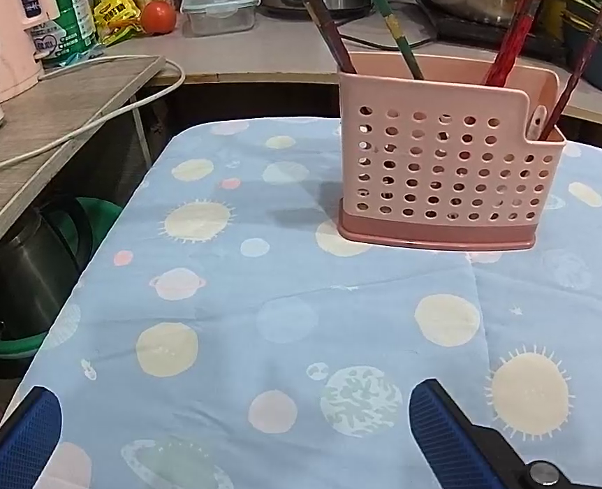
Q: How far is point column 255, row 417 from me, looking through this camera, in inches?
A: 9.7
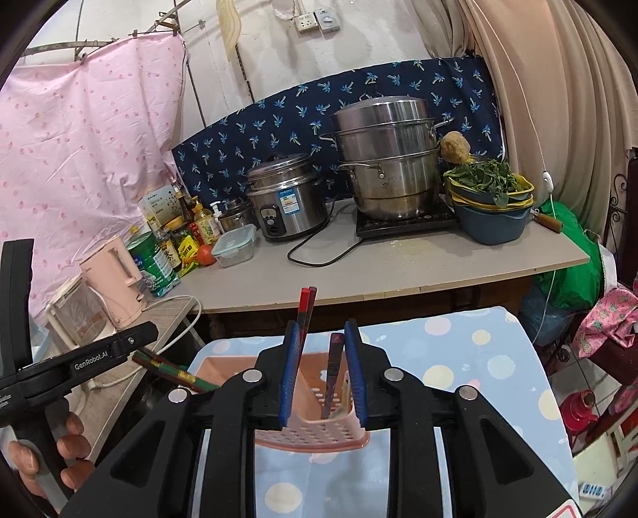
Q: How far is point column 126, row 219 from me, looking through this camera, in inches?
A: 29.7
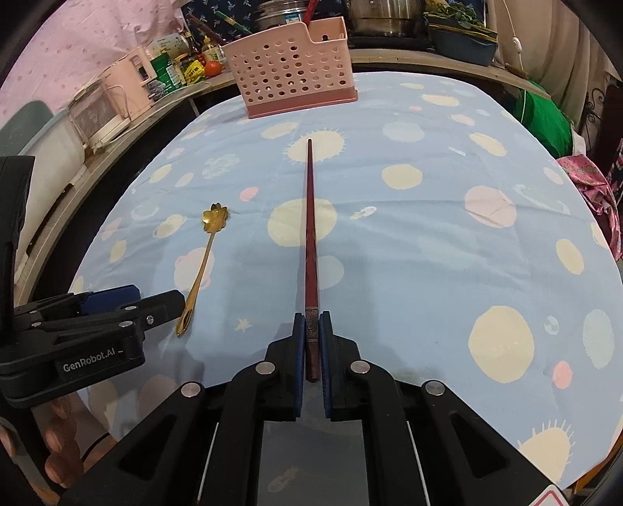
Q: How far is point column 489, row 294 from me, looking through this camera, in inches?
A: 4.6
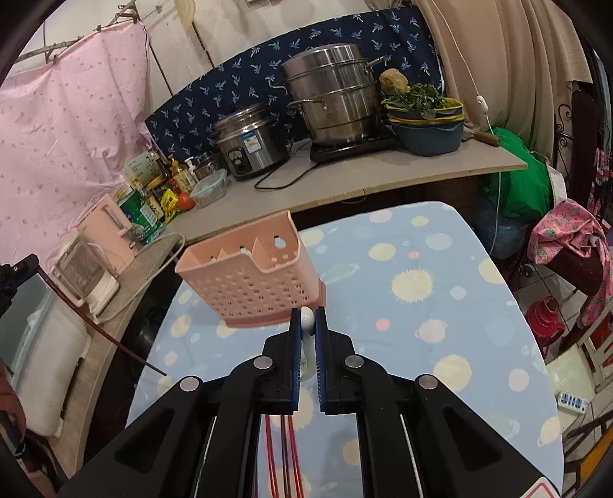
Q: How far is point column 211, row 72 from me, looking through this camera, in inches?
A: 29.8
